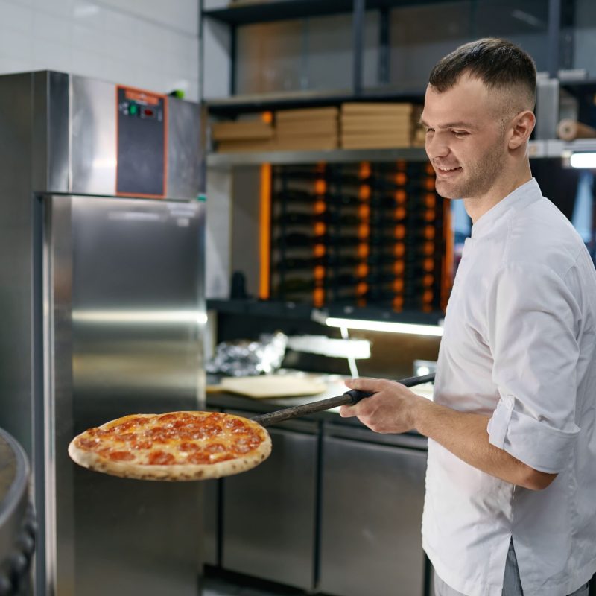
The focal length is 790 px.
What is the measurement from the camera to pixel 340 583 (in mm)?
3416

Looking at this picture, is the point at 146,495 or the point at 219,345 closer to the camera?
the point at 146,495

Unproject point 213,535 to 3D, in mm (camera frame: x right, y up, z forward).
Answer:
(-397, -1115, 3717)

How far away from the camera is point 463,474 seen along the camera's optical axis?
158 cm

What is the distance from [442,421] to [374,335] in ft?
8.36

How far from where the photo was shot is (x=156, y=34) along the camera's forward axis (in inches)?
153

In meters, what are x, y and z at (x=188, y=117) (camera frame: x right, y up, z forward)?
(-0.41, 0.67, 2.95)

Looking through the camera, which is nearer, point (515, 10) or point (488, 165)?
point (488, 165)

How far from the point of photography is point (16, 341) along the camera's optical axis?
8.43 ft

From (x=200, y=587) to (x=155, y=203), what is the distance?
1.57 m

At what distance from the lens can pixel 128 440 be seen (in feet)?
5.38

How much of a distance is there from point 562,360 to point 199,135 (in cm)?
200

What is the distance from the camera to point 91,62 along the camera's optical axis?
3508 millimetres

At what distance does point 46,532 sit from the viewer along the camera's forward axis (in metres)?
2.60

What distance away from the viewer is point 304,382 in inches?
148

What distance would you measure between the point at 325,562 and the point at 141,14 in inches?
106

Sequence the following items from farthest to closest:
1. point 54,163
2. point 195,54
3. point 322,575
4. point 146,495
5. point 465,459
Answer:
1. point 195,54
2. point 322,575
3. point 146,495
4. point 54,163
5. point 465,459

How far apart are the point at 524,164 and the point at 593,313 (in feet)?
1.05

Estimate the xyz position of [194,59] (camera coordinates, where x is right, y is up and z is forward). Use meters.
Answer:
(-0.55, 1.26, 4.19)

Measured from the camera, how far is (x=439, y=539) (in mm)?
1613

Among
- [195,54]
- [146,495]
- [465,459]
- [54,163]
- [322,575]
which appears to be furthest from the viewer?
[195,54]

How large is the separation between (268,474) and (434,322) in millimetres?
1023

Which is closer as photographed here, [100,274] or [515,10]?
[100,274]
